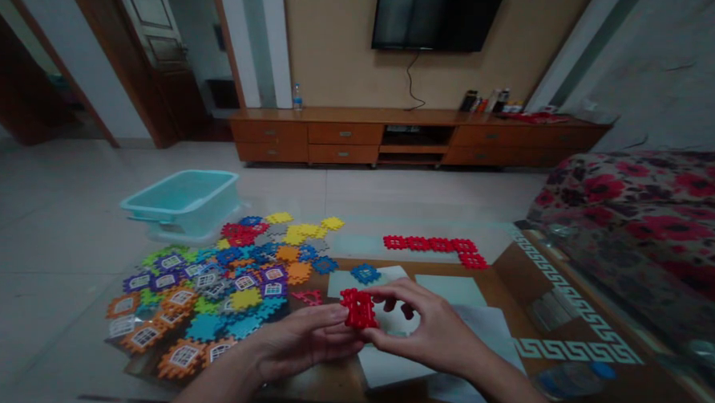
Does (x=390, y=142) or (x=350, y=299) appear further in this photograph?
(x=390, y=142)

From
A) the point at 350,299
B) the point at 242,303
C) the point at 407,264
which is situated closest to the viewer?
the point at 350,299

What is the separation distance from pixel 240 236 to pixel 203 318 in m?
0.25

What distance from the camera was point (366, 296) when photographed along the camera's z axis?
301 millimetres

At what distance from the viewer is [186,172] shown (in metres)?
0.61

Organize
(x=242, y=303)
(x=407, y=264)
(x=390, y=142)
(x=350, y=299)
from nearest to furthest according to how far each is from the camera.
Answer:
1. (x=350, y=299)
2. (x=242, y=303)
3. (x=407, y=264)
4. (x=390, y=142)

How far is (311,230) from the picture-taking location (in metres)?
0.63

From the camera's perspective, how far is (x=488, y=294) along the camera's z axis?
907 millimetres

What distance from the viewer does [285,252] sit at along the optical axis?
536 millimetres

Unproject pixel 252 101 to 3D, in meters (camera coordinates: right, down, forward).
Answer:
(-0.792, -0.991, 1.859)

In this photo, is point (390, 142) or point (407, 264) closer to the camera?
point (407, 264)

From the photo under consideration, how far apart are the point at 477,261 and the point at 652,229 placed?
691mm

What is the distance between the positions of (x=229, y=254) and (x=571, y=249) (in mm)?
1364

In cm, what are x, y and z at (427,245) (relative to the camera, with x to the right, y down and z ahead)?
(17.0, 14.4, 61.9)

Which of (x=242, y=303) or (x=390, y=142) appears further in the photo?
(x=390, y=142)

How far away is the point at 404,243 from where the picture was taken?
24.44 inches

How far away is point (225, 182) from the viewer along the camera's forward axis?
2.049 feet

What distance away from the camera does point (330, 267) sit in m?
0.53

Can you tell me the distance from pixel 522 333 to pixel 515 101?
7.059ft

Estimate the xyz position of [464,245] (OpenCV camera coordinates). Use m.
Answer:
(0.260, 0.143, 0.633)

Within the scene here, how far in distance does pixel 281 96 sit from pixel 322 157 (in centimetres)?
64.7

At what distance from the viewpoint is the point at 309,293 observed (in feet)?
1.52

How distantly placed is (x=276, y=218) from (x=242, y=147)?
1.36 meters
